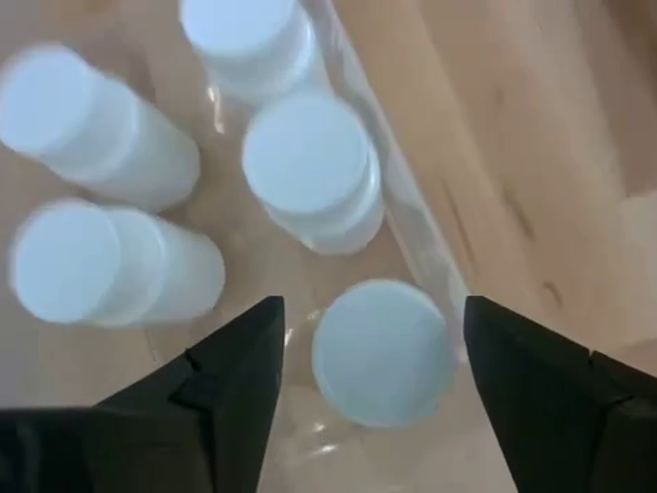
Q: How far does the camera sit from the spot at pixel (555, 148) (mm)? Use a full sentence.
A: Seen from the camera, the spot at pixel (555, 148) lies at a depth of 184 mm.
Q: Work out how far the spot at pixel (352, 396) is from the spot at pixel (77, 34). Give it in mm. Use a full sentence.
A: A straight line from the spot at pixel (352, 396) to the spot at pixel (77, 34) would be 238 mm long.
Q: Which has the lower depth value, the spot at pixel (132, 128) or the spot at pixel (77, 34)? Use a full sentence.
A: Between the spot at pixel (132, 128) and the spot at pixel (77, 34), the one more in the foreground is the spot at pixel (132, 128).
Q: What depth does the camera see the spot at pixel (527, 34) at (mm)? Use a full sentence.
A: The depth at the spot at pixel (527, 34) is 194 mm.
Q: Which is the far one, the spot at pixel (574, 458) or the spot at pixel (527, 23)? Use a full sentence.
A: Measured from the camera, the farther of the spot at pixel (574, 458) and the spot at pixel (527, 23) is the spot at pixel (527, 23).
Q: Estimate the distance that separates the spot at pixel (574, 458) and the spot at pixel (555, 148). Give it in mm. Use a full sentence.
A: The spot at pixel (574, 458) and the spot at pixel (555, 148) are 151 mm apart.
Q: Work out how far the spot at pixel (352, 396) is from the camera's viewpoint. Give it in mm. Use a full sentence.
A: The camera sees the spot at pixel (352, 396) at a depth of 112 mm.
